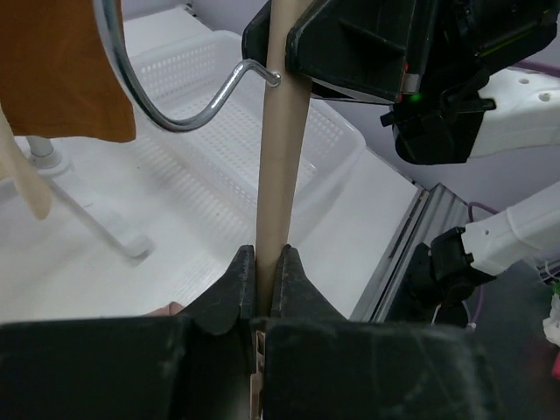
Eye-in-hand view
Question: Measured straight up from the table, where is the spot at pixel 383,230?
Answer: 0.0 inches.

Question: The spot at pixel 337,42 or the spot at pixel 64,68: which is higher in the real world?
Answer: The spot at pixel 337,42.

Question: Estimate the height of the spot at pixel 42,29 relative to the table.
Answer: 10.1 inches.

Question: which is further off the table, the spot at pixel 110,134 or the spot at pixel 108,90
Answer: The spot at pixel 108,90.

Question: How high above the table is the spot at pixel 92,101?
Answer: 8.0 inches.

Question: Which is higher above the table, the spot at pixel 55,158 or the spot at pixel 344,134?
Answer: The spot at pixel 344,134.

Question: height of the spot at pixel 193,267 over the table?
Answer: 0.0 inches.

